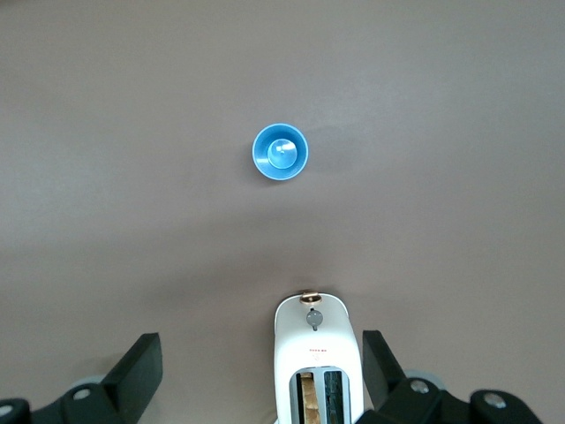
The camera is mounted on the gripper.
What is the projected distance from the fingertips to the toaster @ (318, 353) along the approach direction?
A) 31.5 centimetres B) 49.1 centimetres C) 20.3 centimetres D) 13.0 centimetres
A)
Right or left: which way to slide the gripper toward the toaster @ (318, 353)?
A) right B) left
A)
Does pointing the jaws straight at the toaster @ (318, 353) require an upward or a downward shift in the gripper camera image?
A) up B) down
B)
